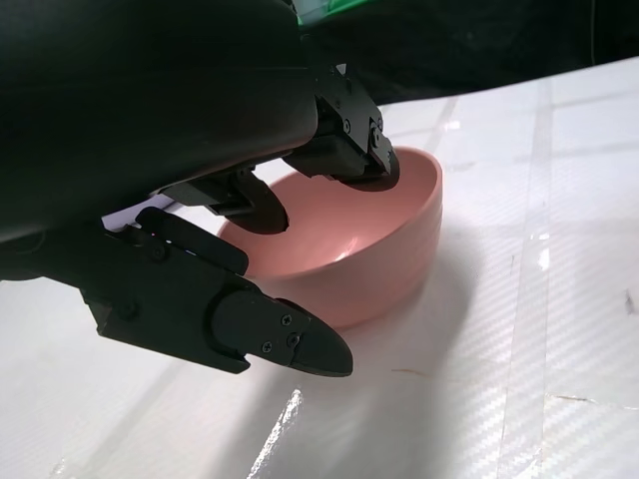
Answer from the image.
Next: the surface at column 603, row 253 or the surface at column 432, row 113, which is closer to the camera? -> surface at column 603, row 253
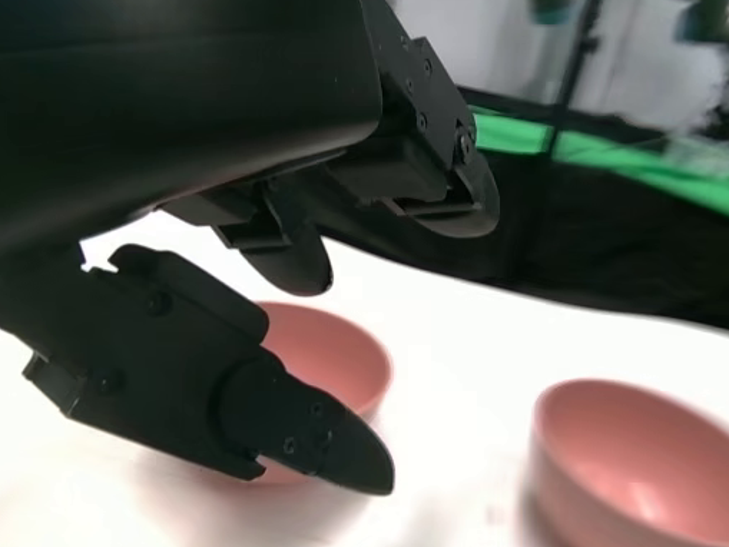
Next: the surface at column 473, row 262 or the surface at column 332, row 428, which is closer to the camera? -> surface at column 332, row 428
